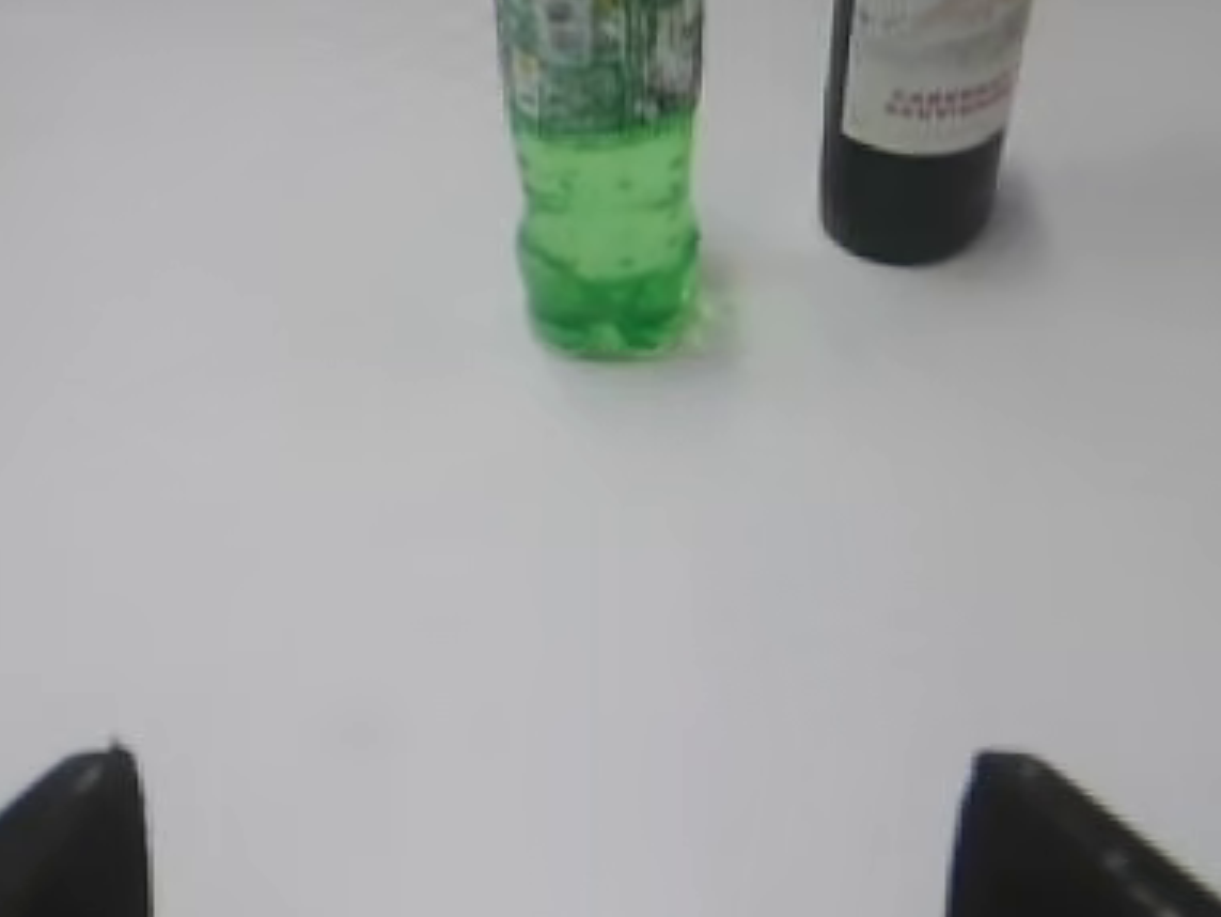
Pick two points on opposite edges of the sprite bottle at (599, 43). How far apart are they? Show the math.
Actual size ~ 5.9 cm
Edges: (498, 43), (703, 43)
Size in the image = 703 - 498 = 205 px
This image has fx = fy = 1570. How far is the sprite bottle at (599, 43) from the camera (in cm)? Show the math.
Distance from the camera = focal length * actual size / size in the image = 1570 * 5.9 / 205 = 45.2 cm
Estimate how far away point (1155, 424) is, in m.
0.504
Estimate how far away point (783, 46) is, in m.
0.667
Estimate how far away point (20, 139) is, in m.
0.649
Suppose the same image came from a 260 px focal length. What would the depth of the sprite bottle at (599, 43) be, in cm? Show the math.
Distance from the camera = focal length * actual size / size in the image = 260 * 5.9 / 205 = 7.5 cm
